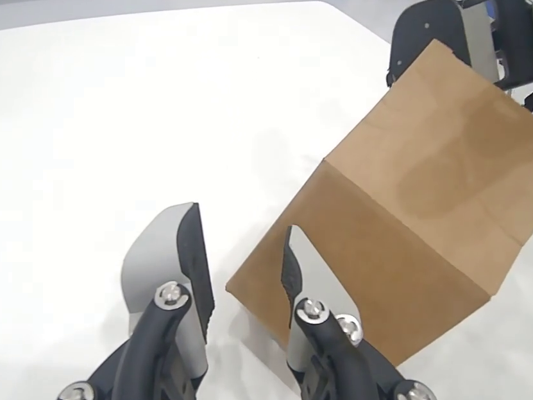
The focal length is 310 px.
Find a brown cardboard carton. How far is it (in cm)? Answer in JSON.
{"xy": [421, 210], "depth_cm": 11.7}
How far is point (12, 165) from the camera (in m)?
0.20
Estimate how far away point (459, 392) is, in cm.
20.3
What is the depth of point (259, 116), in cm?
31.6
